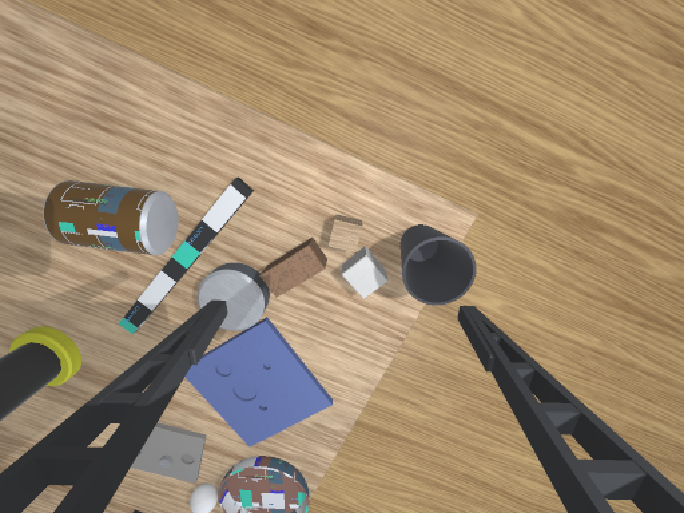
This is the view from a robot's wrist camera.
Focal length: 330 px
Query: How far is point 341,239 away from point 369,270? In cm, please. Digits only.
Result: 4.9
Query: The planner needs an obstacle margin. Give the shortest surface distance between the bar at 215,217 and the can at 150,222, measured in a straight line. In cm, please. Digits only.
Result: 1.0
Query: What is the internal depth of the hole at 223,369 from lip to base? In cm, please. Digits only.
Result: 0.5
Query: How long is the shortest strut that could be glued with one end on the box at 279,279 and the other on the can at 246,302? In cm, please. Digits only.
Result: 1.3
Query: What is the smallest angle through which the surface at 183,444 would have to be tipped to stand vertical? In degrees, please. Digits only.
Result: 90
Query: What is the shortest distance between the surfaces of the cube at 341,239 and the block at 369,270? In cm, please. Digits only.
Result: 0.8
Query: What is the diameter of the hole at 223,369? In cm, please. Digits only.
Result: 2.4
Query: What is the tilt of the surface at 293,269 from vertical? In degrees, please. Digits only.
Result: 90
